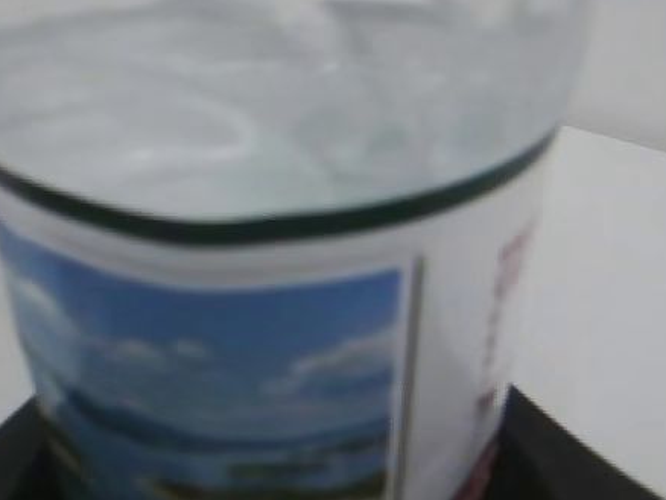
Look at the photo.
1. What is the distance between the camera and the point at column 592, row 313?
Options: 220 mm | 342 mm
342 mm
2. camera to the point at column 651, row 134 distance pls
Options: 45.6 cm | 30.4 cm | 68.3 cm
45.6 cm
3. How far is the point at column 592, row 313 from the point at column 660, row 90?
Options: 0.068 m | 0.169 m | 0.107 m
0.169 m
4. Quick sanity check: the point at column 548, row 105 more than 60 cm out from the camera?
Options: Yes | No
No
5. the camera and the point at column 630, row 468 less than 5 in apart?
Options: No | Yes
No
